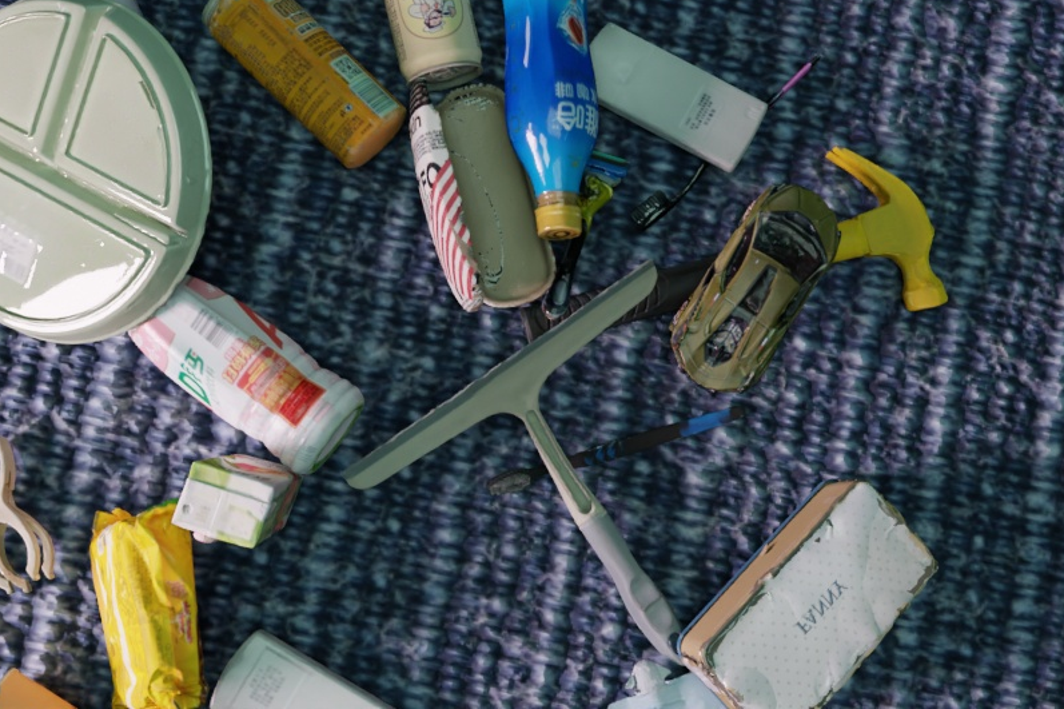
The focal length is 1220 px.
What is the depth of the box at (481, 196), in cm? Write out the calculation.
Opposite edges: (424, 85), (495, 307)
True span across the line of sight ≈ 15.9 cm
Span in pixels = √((495 − 424)² + (307 − 85)²) = 233 px
Distance = focal length × true span ÷ span in pixels = 1220 × 15.9 ÷ 233 = 83.3 cm
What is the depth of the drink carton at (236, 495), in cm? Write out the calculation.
Opposite edges: (177, 501), (293, 501)
True span across the line of sight ≈ 7.3 cm
Span in pixels = 293 − 177 = 116 px
Distance = focal length × true span ÷ span in pixels = 1220 × 7.3 ÷ 116 = 76.8 cm
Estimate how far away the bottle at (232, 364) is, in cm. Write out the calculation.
Opposite edges: (162, 306), (342, 441)
True span across the line of sight ≈ 14.9 cm
Span in pixels = √((342 − 162)² + (441 − 306)²) = 225 px
Distance = focal length × true span ÷ span in pixels = 1220 × 14.9 ÷ 225 = 80.8 cm
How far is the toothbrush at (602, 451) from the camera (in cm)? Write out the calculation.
Opposite edges: (487, 489), (746, 412)
True span across the line of sight ≈ 18.6 cm
Span in pixels = √((746 − 487)² + (489 − 412)²) = 270 px
Distance = focal length × true span ÷ span in pixels = 1220 × 18.6 ÷ 270 = 84.0 cm
